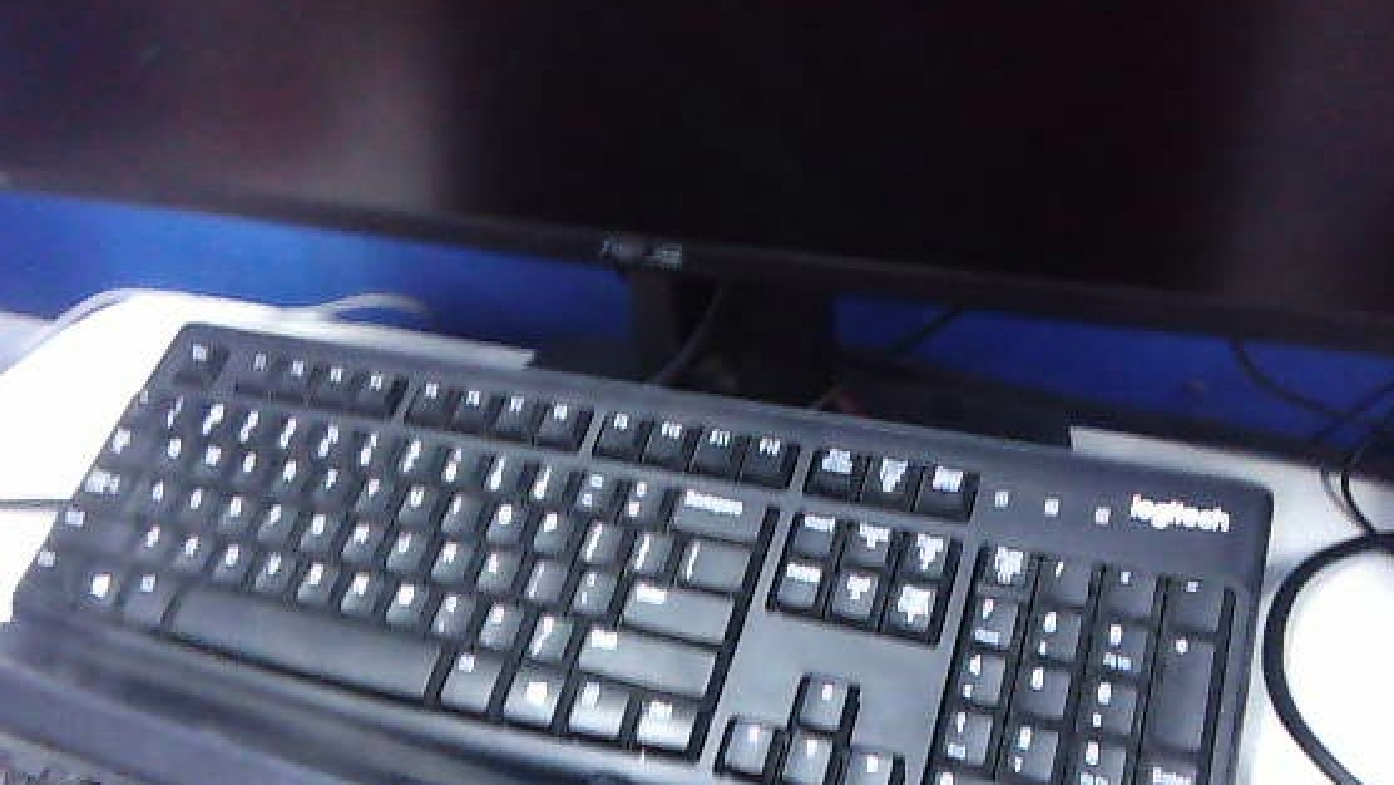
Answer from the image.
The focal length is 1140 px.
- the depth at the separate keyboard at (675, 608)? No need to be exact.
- ~38 centimetres.
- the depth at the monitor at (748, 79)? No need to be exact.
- ~30 centimetres.
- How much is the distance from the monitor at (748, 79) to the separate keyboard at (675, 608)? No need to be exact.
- ~17 centimetres.
